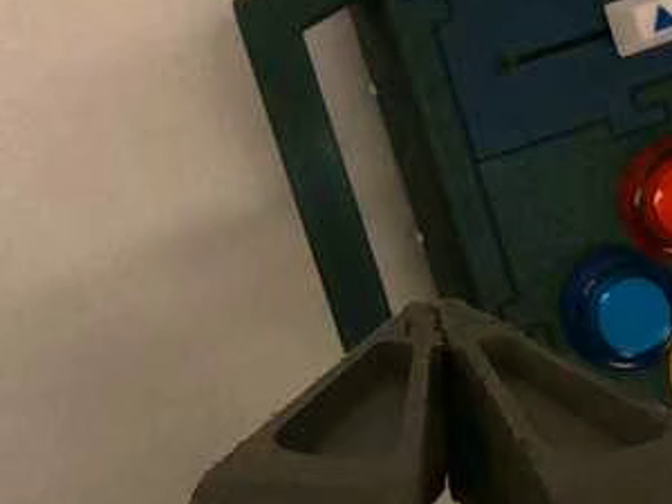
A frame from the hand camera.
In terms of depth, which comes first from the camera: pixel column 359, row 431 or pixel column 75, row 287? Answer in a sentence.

Pixel column 359, row 431 is the nearer one.

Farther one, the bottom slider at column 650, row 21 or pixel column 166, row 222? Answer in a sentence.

Pixel column 166, row 222, it's more distant.

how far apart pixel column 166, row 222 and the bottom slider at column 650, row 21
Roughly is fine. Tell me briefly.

Estimated: 17 cm.

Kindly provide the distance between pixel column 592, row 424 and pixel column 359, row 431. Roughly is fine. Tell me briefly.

Roughly 2 cm in a straight line.

